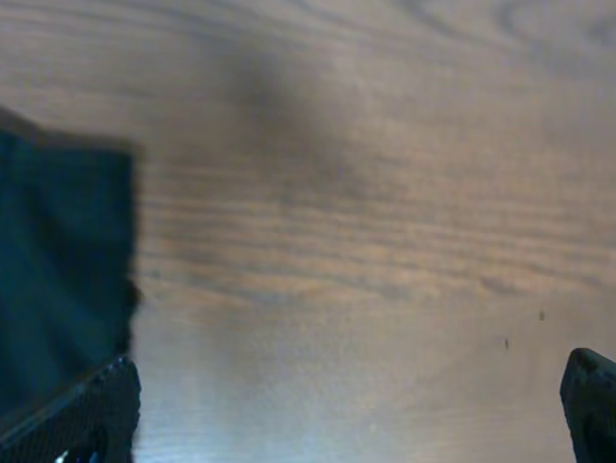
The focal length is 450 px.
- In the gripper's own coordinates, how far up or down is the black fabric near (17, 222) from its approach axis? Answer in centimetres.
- The gripper should go 3.3cm down.
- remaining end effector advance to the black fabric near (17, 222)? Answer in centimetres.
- 13.7cm along the approach axis.
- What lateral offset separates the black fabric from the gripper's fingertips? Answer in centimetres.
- 17.1cm to the left, approximately.
